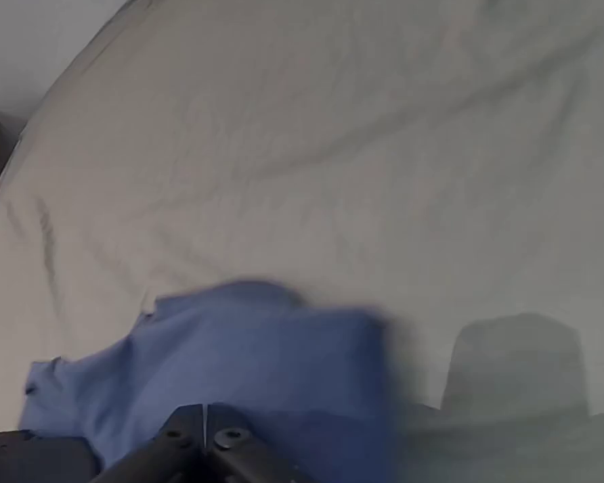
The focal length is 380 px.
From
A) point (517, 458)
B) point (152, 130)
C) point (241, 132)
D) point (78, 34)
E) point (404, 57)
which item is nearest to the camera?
point (517, 458)

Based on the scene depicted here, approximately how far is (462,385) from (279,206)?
13.9 centimetres

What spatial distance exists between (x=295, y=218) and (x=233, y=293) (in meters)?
0.054

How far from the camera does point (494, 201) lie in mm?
159

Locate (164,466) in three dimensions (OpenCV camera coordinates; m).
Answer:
(-0.027, 0.049, 0.070)

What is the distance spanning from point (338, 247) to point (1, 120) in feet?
6.127

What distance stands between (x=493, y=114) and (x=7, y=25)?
1.612 meters

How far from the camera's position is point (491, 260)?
149mm

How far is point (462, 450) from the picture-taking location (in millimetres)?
122

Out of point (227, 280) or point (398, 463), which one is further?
point (227, 280)

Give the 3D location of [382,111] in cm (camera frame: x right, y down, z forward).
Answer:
(4.9, -7.5, 21.7)

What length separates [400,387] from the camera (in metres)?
0.145

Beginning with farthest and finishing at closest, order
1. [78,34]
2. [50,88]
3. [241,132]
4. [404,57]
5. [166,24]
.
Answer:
1. [50,88]
2. [78,34]
3. [166,24]
4. [241,132]
5. [404,57]

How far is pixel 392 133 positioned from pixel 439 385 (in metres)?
0.131

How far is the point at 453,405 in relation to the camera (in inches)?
5.18

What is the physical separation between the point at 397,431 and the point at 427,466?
19 millimetres

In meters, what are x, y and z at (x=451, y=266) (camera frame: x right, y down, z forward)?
(0.064, 0.010, 0.157)

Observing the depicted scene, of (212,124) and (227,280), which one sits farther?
(212,124)

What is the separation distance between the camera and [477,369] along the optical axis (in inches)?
5.26

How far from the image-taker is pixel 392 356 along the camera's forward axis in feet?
0.502

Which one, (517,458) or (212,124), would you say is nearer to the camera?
(517,458)

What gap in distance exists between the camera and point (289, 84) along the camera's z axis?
27.9 centimetres

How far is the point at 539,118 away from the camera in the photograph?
0.161 meters
